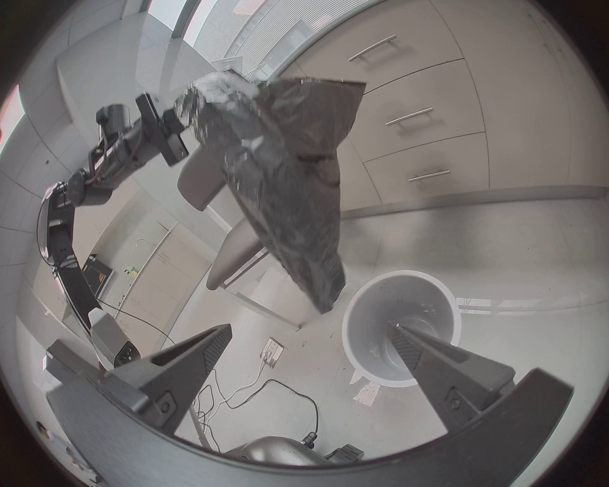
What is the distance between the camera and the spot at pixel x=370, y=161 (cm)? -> Looks like 56.3 cm.
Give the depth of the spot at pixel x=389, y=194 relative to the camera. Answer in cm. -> The depth is 63.8 cm.
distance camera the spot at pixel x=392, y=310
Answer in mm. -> I'd say 412 mm.
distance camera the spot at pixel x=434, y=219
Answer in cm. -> Looks like 59.4 cm.
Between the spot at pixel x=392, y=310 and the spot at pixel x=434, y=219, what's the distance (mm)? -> Somewhere around 465 mm.
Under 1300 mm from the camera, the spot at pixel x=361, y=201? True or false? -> True
